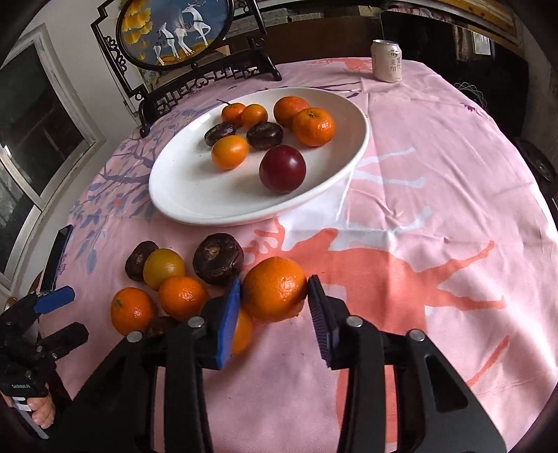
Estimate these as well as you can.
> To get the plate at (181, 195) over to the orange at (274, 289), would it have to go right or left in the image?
right
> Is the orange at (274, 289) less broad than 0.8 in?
no
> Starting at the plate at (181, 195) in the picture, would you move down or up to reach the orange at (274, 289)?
down
